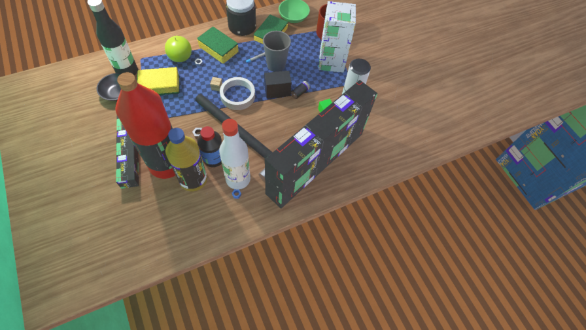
1. Would you say the block at (216, 84) sits under 20 in away from the camera?
no
2. At what distance from the camera does the box at (317, 144) appear, in inches?
32.1
3. Would you say the point at (120, 137) is behind the sponge at (270, 26), depth-wise, from the camera's view?
no
4. Can you tell how far the point at (546, 40) is from the camera, in inches?
49.1
5. Checking: how far is the point at (102, 91) from my camera right now, in inches?
41.2
6. camera to the point at (525, 175) distance pls
Measure in inches.
69.3
7. Say how far the box at (317, 144) is from the sponge at (270, 26). Measure in inches.
20.8
